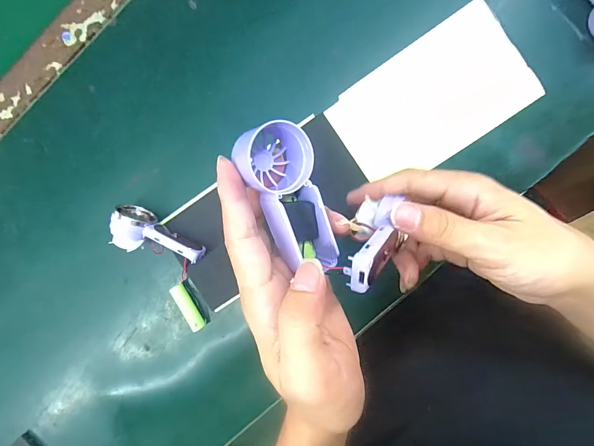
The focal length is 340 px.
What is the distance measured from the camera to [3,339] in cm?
39.0

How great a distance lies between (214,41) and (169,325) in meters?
0.294

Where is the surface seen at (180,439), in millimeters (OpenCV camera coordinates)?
(-125, 233, 369)

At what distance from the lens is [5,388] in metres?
0.395

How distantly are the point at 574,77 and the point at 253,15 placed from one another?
0.304 m

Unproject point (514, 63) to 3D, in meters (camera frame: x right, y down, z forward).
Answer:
(0.198, -0.145, 0.312)

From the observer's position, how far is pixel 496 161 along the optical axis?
1.038 feet

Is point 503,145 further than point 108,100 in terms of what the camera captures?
No

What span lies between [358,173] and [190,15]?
228mm

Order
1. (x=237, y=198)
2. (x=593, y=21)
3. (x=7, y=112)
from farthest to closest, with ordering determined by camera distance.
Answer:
(x=7, y=112) > (x=593, y=21) > (x=237, y=198)

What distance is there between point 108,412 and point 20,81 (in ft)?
1.201

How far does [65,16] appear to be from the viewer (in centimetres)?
35.0

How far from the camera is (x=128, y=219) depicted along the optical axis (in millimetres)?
325

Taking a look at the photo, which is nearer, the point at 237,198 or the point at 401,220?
the point at 237,198

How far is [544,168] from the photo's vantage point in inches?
12.16

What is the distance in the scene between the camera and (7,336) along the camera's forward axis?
0.388 m

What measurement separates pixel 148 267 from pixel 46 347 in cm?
15.8

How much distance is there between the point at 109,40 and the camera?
1.153 feet

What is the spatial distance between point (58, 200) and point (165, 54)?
0.193 meters

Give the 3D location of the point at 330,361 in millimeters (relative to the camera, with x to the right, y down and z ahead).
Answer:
(17, 69, 171)

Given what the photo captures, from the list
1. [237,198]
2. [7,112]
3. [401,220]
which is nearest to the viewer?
[237,198]

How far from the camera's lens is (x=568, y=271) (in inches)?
7.81

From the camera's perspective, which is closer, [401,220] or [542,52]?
[401,220]
